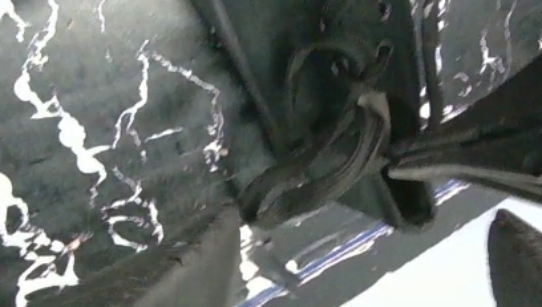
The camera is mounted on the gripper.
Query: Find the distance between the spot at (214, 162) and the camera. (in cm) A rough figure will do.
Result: 29 centimeters
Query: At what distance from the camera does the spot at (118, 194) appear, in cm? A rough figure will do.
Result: 27 centimeters
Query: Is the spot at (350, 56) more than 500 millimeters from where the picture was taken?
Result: no
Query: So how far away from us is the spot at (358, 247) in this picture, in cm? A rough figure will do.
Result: 39 centimeters
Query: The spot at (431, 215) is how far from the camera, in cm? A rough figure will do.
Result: 27 centimeters
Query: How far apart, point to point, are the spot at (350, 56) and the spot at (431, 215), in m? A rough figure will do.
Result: 0.10 meters
